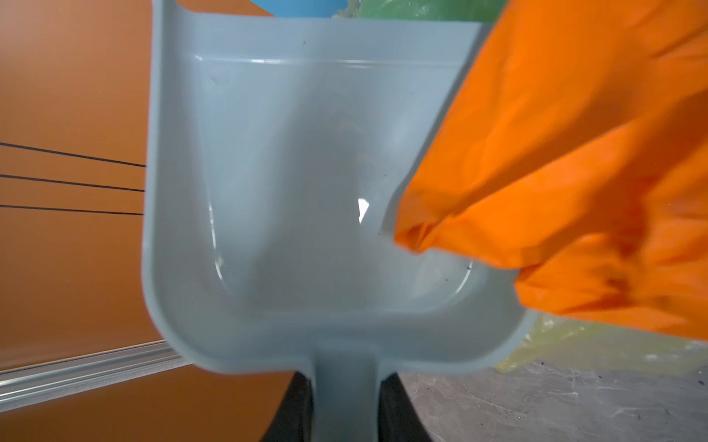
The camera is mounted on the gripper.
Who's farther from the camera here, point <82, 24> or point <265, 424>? Point <265, 424>
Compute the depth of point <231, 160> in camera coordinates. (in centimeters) 9.8 centimetres
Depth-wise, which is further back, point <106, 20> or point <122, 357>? Point <122, 357>
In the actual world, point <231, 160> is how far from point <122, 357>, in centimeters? 61.7 centimetres
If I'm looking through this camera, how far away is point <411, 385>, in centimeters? 44.9 centimetres
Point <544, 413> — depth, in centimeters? 30.2 centimetres
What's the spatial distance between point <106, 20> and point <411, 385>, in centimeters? 60.5 centimetres
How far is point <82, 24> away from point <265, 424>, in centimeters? 65.3 centimetres
